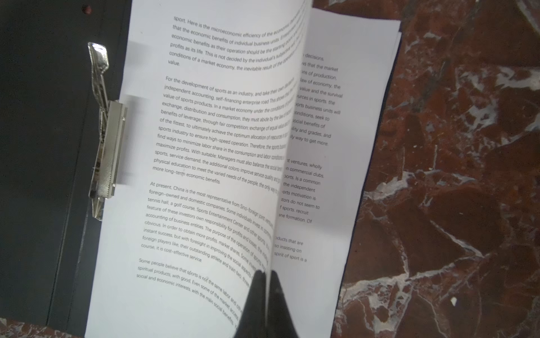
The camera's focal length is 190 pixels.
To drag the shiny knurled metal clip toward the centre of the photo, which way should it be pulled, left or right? right
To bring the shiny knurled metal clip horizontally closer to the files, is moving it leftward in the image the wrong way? yes
